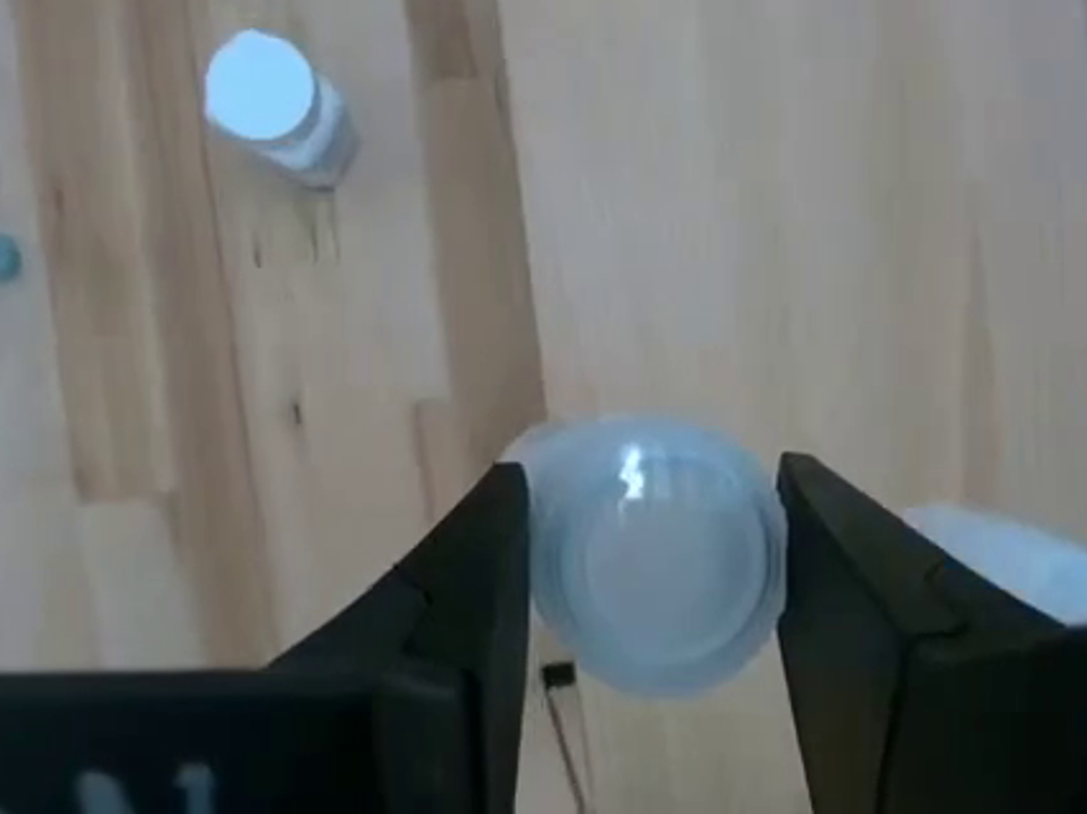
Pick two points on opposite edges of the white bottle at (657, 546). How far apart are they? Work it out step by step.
Physical size ≈ 3.3 cm
Opposite edges: (632, 417), (686, 695)
Size in the image = √((686 - 632)² + (695 - 417)²) = 283 px
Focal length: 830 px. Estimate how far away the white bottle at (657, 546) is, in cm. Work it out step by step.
Depth = focal length · physical size / size in the image = 830 · 3.3 / 283 = 9.7 cm
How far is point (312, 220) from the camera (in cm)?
38.6
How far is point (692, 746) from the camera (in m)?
0.260
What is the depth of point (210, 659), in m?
0.383
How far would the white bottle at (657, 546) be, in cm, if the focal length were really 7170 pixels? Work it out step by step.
Depth = focal length · physical size / size in the image = 7170 · 3.3 / 283 = 83.6 cm
